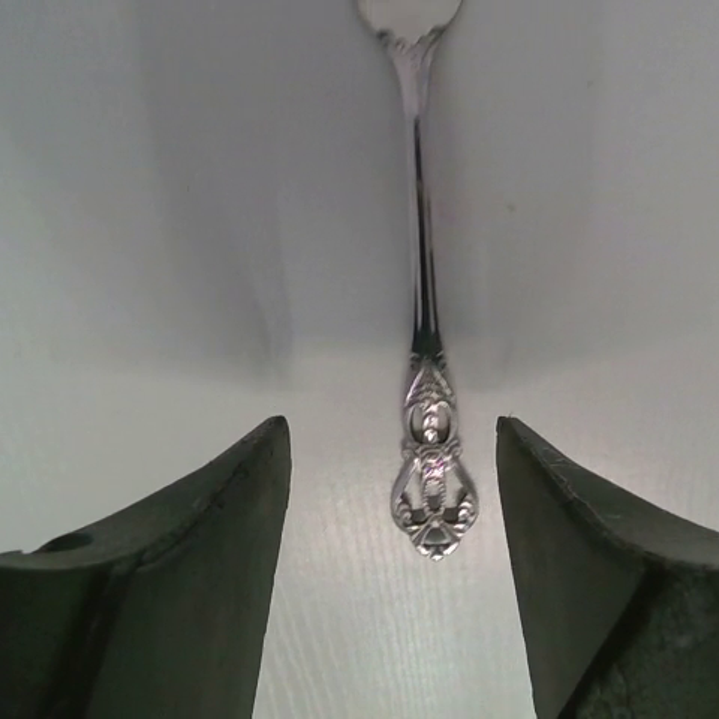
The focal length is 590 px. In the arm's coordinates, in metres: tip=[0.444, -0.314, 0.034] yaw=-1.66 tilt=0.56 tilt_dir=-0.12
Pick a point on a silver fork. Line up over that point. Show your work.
Silver fork: pixel (433, 490)
Where the gripper would land: (391, 411)
Offset right in the image: about 0.012 m
Offset up in the image: about -0.026 m
Image right, in the arm's axes = (cos(yaw), sin(yaw)) = (cos(-1.66), sin(-1.66)) = (-0.089, -0.996)
Image up, in the arm's axes = (-sin(yaw), cos(yaw)) = (0.996, -0.089)
Move = offset right * image right + offset up * image up = 0.012 * (-0.089, -0.996) + (-0.026) * (0.996, -0.089) = (-0.027, -0.010) m
Target = tip + move = (0.444, -0.314) + (-0.027, -0.010) = (0.417, -0.324) m
Length of the move = sqrt((-0.027)^2 + (-0.010)^2) = 0.029 m
Already lined up (within 0.02 m)? 0.029 >= 0.02, so no
